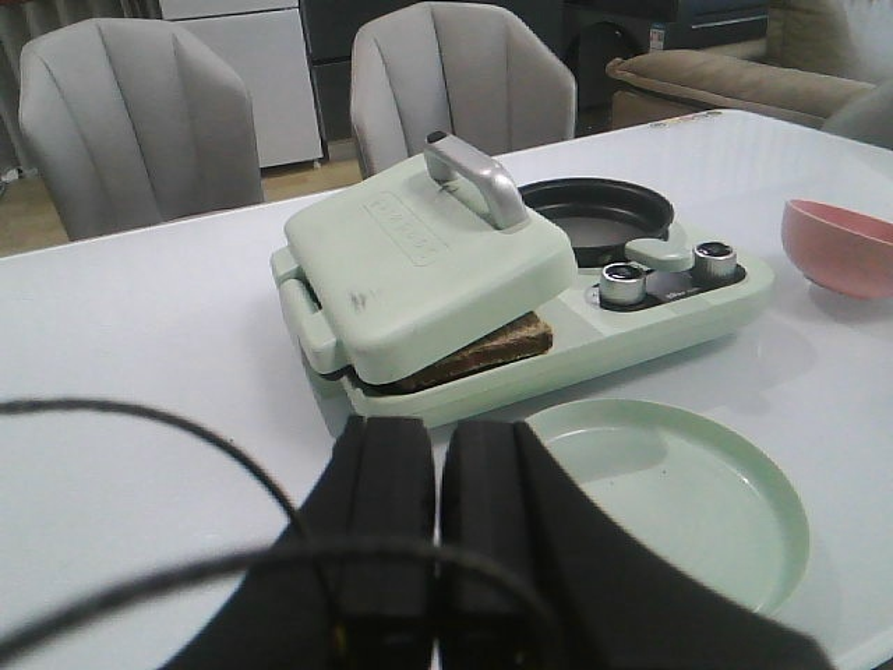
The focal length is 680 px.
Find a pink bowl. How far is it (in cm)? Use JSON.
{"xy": [842, 247], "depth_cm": 54.2}
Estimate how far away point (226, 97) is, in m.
1.592
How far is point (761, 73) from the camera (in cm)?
154.2
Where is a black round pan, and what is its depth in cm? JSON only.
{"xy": [603, 212], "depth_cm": 67.4}
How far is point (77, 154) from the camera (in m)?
1.485
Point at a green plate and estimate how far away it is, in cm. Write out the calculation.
Position in the image: (680, 480)
Edge pixels: (565, 403), (804, 566)
Size in the image = √((804 - 565)² + (566 - 403)²) = 289 px
Actual size ≈ 16.7 cm
Depth = focal length · actual size / size in the image = 680 · 16.7 / 289 = 39.3 cm
